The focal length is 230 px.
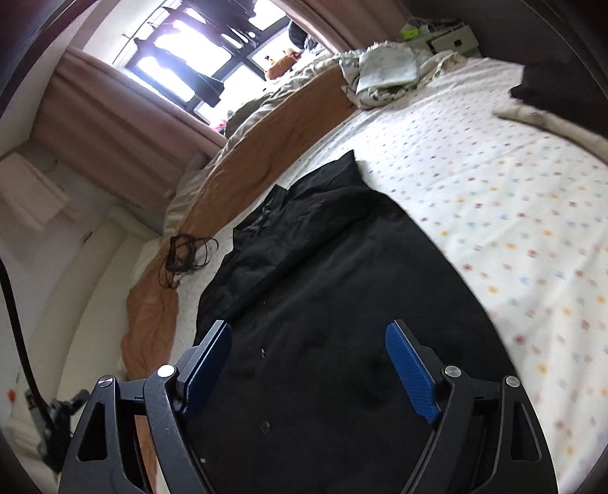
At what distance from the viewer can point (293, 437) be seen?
198 mm

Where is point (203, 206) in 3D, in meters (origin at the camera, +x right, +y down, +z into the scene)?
(-0.385, -0.203, 0.796)

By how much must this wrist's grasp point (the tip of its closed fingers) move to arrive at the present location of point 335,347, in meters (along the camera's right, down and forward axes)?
(0.027, 0.052, 0.103)

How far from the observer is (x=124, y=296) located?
1.10 m

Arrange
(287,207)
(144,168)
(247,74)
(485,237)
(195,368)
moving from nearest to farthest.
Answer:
(195,368) → (485,237) → (287,207) → (144,168) → (247,74)

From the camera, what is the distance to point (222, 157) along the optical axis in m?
0.80

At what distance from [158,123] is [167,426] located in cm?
168.2

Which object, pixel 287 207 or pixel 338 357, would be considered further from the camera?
pixel 287 207

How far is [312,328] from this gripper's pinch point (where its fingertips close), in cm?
14.3

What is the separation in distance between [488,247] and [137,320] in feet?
3.74

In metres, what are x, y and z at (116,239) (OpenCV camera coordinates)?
(-1.406, -0.167, 1.304)

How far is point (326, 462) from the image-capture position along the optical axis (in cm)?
16.1

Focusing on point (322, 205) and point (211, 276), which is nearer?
point (322, 205)

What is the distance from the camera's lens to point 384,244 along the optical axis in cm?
25.7

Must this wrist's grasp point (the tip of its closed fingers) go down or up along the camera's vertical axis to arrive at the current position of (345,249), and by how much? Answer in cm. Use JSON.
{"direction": "up", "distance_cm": 5.3}

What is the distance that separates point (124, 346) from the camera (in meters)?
0.82

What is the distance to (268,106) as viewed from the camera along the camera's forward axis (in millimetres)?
733

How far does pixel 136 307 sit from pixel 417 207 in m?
1.24

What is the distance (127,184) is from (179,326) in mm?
1358

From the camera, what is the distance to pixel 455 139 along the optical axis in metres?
0.27

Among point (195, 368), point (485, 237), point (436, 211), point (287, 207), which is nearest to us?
point (195, 368)

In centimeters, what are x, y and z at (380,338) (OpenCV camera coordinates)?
(6.7, 7.1, 20.5)

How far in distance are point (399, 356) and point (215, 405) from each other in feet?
1.16

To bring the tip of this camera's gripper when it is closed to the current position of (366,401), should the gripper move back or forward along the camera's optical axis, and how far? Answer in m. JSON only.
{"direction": "forward", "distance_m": 0.050}

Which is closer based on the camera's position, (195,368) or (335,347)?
(195,368)

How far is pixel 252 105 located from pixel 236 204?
55.0cm

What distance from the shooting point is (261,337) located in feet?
1.08
